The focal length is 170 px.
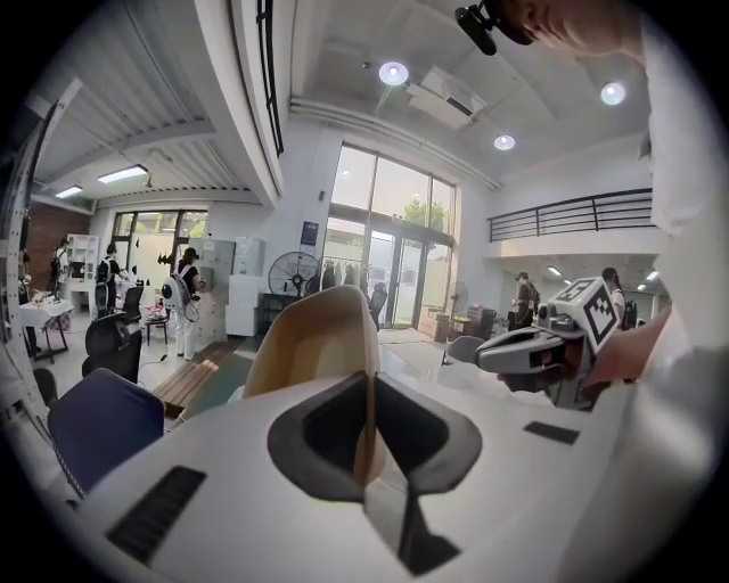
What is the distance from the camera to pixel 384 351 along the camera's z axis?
2987mm

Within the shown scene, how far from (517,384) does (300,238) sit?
3.648 meters

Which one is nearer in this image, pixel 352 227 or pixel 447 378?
pixel 447 378

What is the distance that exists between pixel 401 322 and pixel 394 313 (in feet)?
1.130

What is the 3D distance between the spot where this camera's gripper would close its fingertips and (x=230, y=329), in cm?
340.3

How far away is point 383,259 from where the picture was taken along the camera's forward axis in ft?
13.799

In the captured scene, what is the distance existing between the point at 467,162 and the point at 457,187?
34.70 inches

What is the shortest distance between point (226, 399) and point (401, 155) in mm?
5938

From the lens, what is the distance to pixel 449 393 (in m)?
0.604

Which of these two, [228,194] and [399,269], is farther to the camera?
[399,269]

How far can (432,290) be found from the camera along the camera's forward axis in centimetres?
473.9

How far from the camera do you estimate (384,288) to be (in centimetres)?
298.7

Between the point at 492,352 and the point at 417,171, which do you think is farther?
the point at 417,171

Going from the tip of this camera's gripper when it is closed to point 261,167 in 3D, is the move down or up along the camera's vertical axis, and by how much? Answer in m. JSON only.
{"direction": "up", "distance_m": 1.765}

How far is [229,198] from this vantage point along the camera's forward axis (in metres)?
2.618

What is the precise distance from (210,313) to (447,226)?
6196mm

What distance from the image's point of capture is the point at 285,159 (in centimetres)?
297.2

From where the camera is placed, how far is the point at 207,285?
7.499 ft

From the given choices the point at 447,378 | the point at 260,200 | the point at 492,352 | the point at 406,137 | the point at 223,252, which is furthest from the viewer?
the point at 406,137

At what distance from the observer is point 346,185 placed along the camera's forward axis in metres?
3.694

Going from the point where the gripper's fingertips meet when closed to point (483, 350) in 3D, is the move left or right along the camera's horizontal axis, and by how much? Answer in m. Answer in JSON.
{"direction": "right", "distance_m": 0.136}

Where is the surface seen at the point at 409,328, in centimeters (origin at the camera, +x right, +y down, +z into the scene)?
(110.3, 101.5, 457.8)

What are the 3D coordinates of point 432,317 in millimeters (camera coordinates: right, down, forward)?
(1569, 640, 4115)

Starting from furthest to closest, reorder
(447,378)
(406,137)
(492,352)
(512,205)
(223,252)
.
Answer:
(512,205) > (406,137) > (223,252) > (447,378) > (492,352)

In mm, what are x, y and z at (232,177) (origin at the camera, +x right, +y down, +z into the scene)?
(-2382, -2008, 2220)

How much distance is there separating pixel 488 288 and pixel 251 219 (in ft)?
22.318

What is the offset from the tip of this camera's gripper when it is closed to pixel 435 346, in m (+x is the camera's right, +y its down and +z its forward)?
(1.425, 1.140, 3.373)
